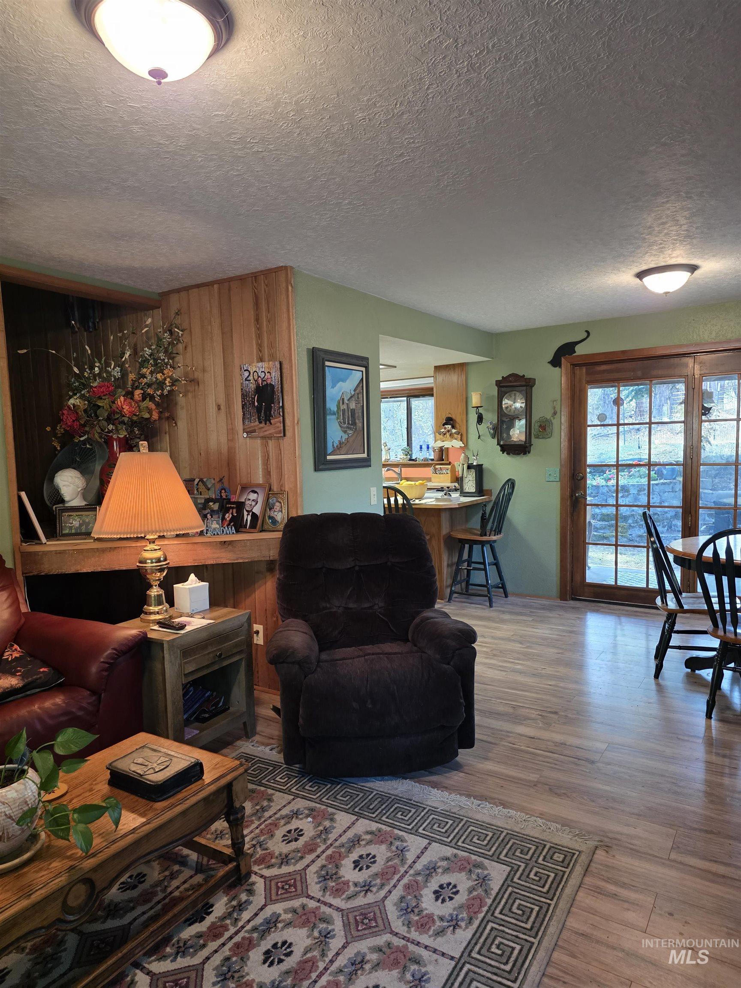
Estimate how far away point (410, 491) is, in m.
6.16
